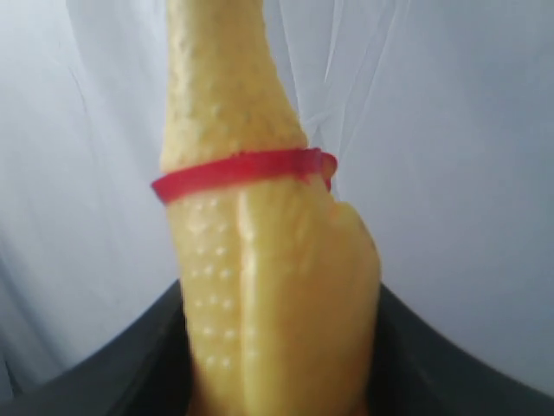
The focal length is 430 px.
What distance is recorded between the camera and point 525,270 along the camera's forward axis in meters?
0.425

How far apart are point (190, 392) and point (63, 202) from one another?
54.1 centimetres

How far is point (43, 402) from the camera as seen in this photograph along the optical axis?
0.062 meters

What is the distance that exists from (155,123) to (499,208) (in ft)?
1.238

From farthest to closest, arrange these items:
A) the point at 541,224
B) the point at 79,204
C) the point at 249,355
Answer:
1. the point at 79,204
2. the point at 541,224
3. the point at 249,355

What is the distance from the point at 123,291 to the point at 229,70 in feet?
1.822

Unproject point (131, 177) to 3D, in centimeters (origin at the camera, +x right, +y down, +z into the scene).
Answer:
(-17.7, -1.5, 52.4)

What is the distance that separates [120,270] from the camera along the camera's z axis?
22.44 inches

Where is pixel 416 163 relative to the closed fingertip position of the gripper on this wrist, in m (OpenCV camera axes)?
(0.141, -0.058, 0.306)

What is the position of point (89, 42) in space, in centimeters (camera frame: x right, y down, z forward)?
(-21.7, -17.1, 50.1)

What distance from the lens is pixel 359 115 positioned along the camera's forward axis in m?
0.430

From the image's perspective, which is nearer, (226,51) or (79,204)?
(226,51)

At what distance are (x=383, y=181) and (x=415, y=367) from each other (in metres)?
0.378

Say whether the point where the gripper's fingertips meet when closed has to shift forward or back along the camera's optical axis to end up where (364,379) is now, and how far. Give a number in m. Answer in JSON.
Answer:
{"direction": "back", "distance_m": 0.032}

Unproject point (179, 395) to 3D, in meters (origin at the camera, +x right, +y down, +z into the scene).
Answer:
(-0.021, 0.046, 0.095)

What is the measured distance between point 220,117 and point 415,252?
40.4cm

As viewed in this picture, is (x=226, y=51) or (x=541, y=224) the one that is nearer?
(x=226, y=51)

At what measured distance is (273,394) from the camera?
0.249 feet

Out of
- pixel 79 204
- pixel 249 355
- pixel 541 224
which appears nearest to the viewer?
pixel 249 355

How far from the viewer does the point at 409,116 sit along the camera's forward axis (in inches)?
16.47

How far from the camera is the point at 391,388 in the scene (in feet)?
0.275

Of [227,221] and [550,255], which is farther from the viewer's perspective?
[550,255]

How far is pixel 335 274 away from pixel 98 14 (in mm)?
510

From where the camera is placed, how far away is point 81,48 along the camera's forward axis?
0.506 metres

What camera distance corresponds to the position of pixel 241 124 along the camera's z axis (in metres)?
0.082

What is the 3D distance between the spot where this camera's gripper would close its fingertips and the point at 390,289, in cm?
37.2

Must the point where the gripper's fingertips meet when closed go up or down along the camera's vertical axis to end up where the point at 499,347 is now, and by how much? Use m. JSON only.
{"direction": "down", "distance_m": 0.132}
